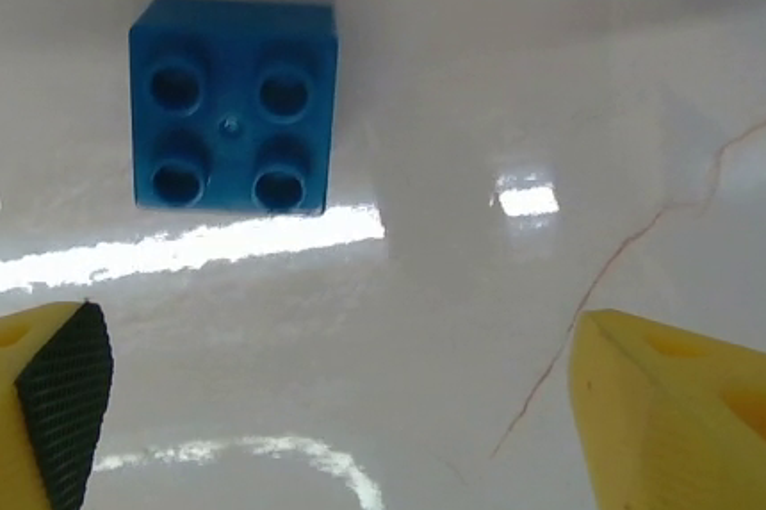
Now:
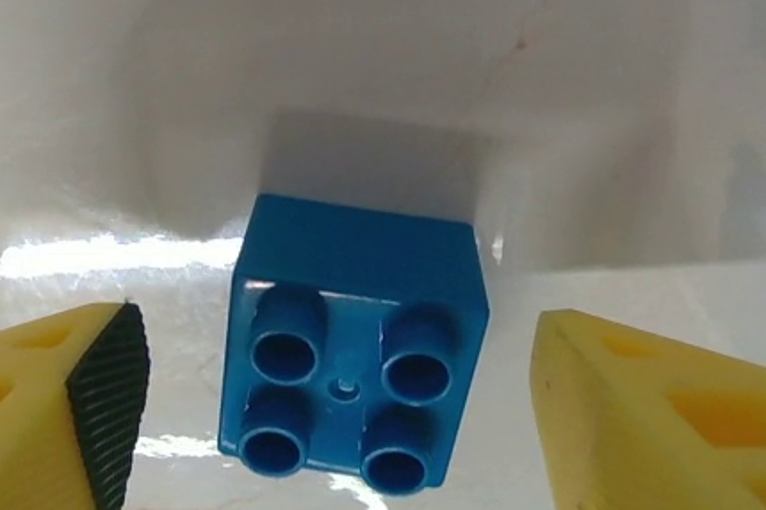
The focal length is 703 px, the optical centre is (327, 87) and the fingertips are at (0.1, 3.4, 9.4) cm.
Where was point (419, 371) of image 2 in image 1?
[286, 94]
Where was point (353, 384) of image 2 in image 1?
[237, 122]
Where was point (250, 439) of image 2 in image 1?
[157, 173]
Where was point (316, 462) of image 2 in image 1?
[216, 201]
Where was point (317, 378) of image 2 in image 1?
[206, 114]
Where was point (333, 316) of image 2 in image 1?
[215, 61]
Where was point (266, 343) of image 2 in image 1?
[158, 77]
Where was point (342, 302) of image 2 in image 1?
[221, 47]
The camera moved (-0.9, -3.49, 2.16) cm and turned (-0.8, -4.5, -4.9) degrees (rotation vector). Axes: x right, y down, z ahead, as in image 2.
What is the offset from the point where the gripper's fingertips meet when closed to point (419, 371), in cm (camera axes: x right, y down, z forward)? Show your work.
Same point in image 1: (286, 94)
Lens distortion: small
Corrected for the turn = (286, 94) rotated by (0.8, 4.5, 4.9) degrees = (341, 83)
Disparity in y = 83 − 371 = -288 px
Pixels from centre = 83 − 87 = -4 px
Depth = (focal length × move down − pixels from centre × move ahead) / disparity = (703 × (-3.49) − (-4) × 2.16) / (-288) = (-2453.47 − (-8.64)) / (-288) = -2444.83 / (-288) = 8.5 cm
Right of the camera = (x − centre x) × depth / focal length = (419 − 327) × 8.5 / 703 = 1.1 cm
Down from the camera = (y − centre y) × depth / focal length = (371 − 87) × 8.5 / 703 = 3.4 cm
From the fingertips = (right, down, depth) − fingertips = (1.1, 3.4, 8.5) − (0.1, 3.4, 9.4) = (1.0, 0.0, -0.9) cm
If I closed now, would that point be between the fingertips? yes
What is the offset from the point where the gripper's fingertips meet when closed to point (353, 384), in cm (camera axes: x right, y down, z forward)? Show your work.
Same point in image 1: (237, 122)
Lens distortion: small
Corrected for the turn = (237, 122) rotated by (0.8, 4.5, 4.9) degrees = (290, 107)
Disparity in y = 107 − 384 = -277 px
Pixels from centre = 107 − 87 = 20 px
Depth = (focal length × move down − pixels from centre × move ahead) / disparity = (703 × (-3.49) − 20 × 2.16) / (-277) = (-2453.47 − 43.2) / (-277) = -2496.67 / (-277) = 9.0 cm
Right of the camera = (x − centre x) × depth / focal length = (353 − 327) × 9.0 / 703 = 0.3 cm
Down from the camera = (y − centre y) × depth / focal length = (384 − 87) × 9.0 / 703 = 3.8 cm
From the fingertips = (right, down, depth) − fingertips = (0.3, 3.8, 9.0) − (0.1, 3.4, 9.4) = (0.2, 0.4, -0.4) cm
If I closed now, would that point be between the fingertips? yes
